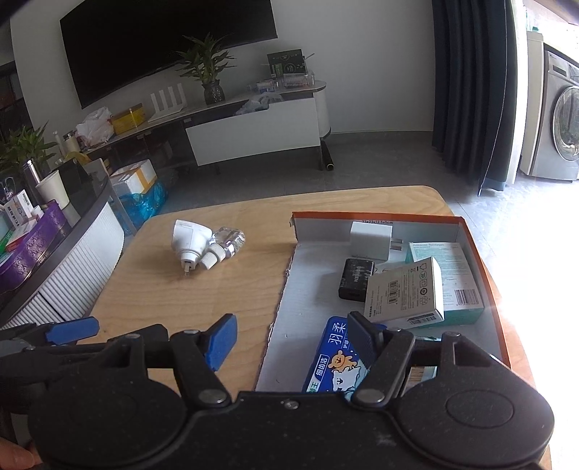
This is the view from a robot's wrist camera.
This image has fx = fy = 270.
1. Which is the far one, the surface at column 324, row 123 or the surface at column 180, row 375?
The surface at column 324, row 123 is the farther one.
2. Which is the far one, the surface at column 521, row 265 or the surface at column 298, row 97?
The surface at column 298, row 97 is the farther one.
3. Which is the far one, the surface at column 150, row 93 or the surface at column 87, row 324?
The surface at column 150, row 93 is the farther one.
4. How far away does the surface at column 111, row 71 sit from the point where this was shot? Roughly is fine.
About 108 centimeters from the camera.
5. what is distance between the surface at column 521, row 265 and the surface at column 87, row 324
Roughly is fine.
115 centimeters or so.
6. Report the point-to-point distance between the surface at column 180, row 375 and the surface at column 324, row 123. Roughly is fine.
Around 135 centimeters, point to point.
